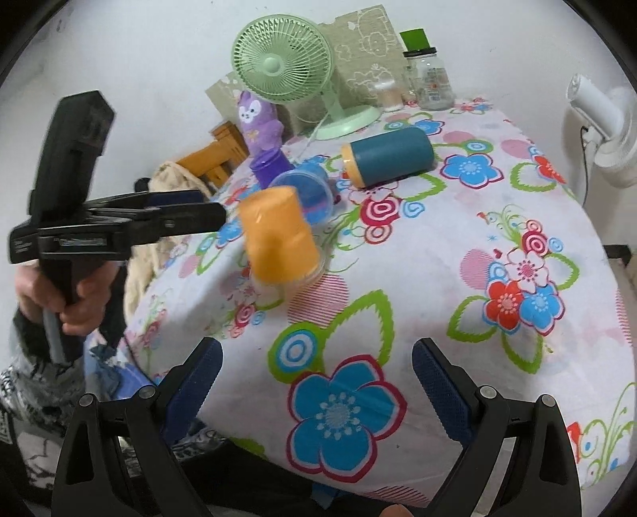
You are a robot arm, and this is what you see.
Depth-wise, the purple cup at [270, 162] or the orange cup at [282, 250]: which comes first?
the orange cup
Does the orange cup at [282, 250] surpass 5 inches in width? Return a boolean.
false
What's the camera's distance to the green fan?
about 13.0 inches
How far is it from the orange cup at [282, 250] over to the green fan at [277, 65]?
about 15.5 inches
